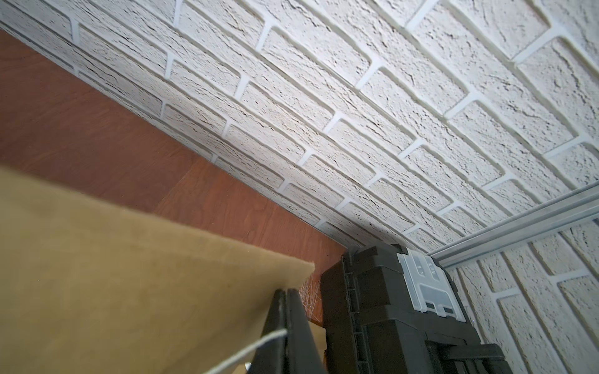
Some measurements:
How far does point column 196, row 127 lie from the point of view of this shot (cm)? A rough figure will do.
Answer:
43 centimeters
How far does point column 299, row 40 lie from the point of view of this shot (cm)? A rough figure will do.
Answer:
30 centimeters
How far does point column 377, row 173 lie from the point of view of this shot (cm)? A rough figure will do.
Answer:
42 centimeters
